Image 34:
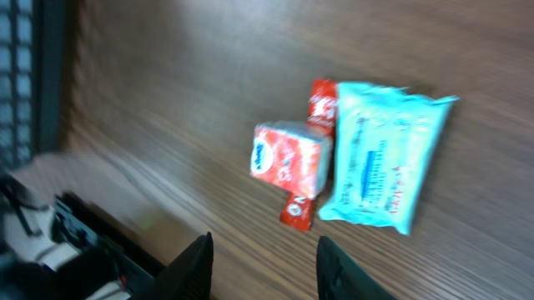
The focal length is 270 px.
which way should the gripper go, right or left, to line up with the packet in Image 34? right
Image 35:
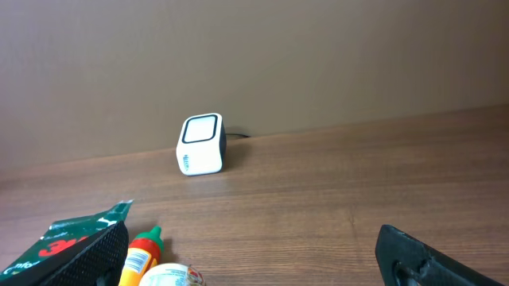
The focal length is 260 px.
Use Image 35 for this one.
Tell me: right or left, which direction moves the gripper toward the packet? left
